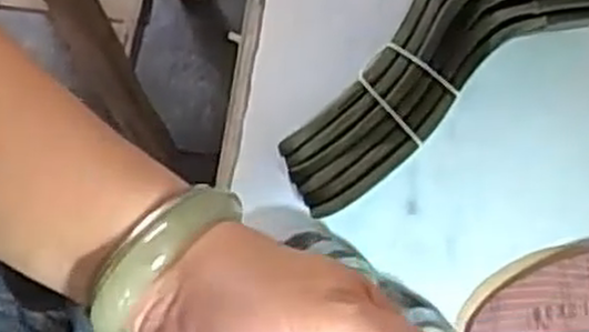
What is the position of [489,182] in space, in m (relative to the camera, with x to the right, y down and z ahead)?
(0.127, 0.011, 0.554)

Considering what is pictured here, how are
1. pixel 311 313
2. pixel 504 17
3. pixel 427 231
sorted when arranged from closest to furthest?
pixel 311 313, pixel 504 17, pixel 427 231

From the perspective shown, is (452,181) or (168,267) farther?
(452,181)

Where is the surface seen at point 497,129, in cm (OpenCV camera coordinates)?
(13.3, -2.4, 55.7)

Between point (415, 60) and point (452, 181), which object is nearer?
point (415, 60)

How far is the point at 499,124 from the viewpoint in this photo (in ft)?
1.826

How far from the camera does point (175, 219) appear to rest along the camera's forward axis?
0.295 m

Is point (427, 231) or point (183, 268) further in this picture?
point (427, 231)

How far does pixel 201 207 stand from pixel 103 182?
0.116 ft

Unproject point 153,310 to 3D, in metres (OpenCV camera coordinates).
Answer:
(-0.048, 0.049, 0.291)

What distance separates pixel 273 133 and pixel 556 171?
18.5cm

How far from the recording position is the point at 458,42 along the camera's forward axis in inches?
19.80

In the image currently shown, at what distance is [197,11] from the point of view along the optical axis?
1420mm

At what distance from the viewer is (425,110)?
512 mm

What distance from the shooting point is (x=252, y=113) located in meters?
0.562

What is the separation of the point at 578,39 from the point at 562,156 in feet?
0.253

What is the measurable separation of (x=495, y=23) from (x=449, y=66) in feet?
0.117

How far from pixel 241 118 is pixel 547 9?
0.204 metres

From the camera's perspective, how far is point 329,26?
1.942 feet

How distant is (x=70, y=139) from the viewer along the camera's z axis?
0.304 metres

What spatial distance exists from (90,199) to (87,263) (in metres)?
0.022

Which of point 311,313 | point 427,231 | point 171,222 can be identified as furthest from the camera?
point 427,231

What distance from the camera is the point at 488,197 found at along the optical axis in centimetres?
55.3
